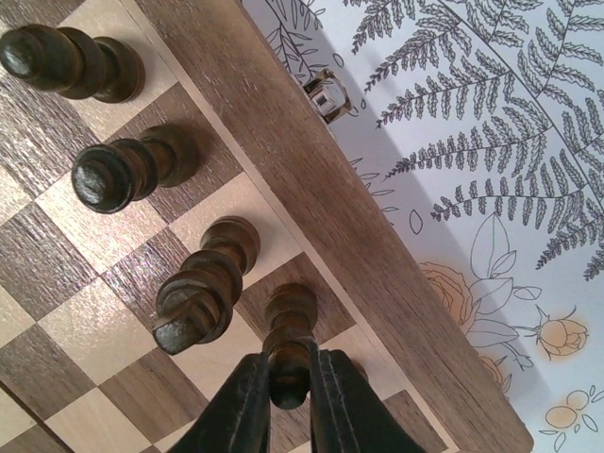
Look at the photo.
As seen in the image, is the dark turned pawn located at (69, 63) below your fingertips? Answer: No.
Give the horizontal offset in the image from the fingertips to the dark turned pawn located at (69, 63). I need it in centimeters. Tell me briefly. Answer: Maybe 4.7 cm left.
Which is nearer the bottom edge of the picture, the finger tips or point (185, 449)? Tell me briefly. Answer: Point (185, 449) is closer to the bottom edge than the finger tips.
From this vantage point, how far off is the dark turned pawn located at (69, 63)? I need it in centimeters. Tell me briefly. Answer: Looks like 8.1 cm.
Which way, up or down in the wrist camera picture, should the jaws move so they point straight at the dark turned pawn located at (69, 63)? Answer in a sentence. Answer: Move up in the image.
